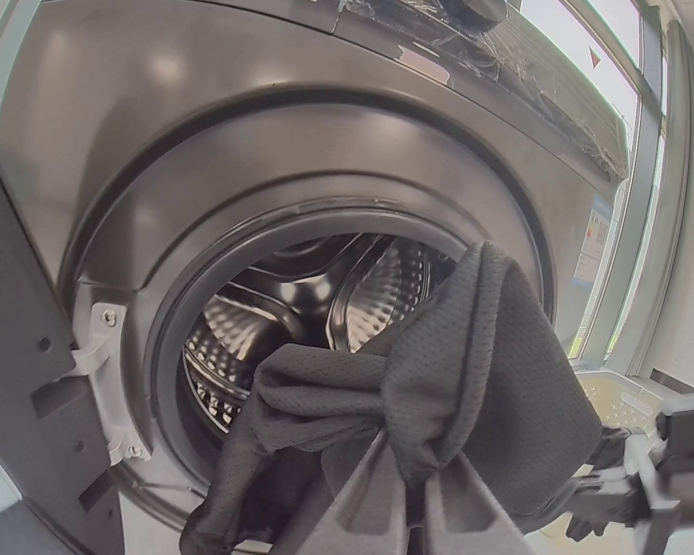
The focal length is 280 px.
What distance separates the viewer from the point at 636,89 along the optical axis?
3.356ft

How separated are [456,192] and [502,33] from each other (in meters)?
0.139

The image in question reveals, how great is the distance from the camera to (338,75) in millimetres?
147

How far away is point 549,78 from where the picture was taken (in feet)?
0.574

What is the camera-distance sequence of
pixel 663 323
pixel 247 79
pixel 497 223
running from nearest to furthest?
pixel 247 79
pixel 497 223
pixel 663 323

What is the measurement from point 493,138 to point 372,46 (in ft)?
0.363

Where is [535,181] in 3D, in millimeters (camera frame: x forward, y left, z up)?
(204, -161, 85)

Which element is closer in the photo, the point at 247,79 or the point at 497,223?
the point at 247,79

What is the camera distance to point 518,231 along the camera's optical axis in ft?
0.725

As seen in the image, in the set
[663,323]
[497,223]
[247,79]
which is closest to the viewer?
[247,79]

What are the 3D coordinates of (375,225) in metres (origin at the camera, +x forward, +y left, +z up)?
(0.184, -0.018, 0.034)

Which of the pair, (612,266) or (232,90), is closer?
(232,90)

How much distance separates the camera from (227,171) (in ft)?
0.512

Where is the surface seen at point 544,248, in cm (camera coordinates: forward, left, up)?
(23.2, -19.0, 2.9)

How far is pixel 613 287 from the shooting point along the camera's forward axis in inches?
51.70

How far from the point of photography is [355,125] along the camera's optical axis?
0.165m

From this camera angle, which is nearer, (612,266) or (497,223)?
(497,223)

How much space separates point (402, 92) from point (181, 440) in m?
0.294

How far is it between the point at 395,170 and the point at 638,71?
7.501 ft

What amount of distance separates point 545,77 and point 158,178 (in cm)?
29.9

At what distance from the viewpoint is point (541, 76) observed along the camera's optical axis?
171 mm

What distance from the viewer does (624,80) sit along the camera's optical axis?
0.993 m
